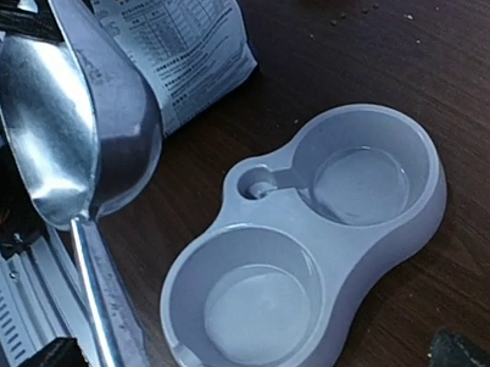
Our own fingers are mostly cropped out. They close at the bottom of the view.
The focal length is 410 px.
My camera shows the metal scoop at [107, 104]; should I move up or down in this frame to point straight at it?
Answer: Up.
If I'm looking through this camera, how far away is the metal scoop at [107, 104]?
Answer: 10.2 cm.
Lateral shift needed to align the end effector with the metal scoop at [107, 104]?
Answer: 3.9 cm to the left.
